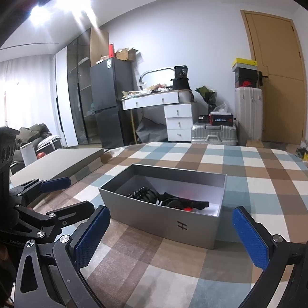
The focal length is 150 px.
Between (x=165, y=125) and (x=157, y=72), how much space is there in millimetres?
830

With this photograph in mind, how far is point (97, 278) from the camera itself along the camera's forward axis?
12.3cm

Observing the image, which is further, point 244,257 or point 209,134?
point 209,134

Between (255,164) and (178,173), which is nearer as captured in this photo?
(178,173)

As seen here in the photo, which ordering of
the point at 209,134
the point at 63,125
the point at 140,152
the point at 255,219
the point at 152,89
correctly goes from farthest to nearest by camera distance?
the point at 63,125
the point at 152,89
the point at 209,134
the point at 140,152
the point at 255,219

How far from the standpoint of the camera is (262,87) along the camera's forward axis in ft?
4.624

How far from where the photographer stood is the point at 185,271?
127 millimetres

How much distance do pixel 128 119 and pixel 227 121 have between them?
141.8 cm

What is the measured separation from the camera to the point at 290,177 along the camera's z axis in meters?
0.239

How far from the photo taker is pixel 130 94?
1.944m

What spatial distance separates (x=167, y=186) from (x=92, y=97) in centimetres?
243.9

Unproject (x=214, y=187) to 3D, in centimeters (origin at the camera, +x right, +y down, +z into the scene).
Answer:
(9.3, 5.2, 20.9)

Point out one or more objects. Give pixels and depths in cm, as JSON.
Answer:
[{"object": "open grey box", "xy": [157, 224], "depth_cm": 17.5}, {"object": "grey box lid", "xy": [56, 163], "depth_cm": 45.6}]

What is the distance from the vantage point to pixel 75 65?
2.084 meters

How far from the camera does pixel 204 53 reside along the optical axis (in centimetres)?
158.2

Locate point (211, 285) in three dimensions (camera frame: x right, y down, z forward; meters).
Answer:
(0.057, 0.141, 0.100)

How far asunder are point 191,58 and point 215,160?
1.910 m

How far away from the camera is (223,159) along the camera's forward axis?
39.4 cm
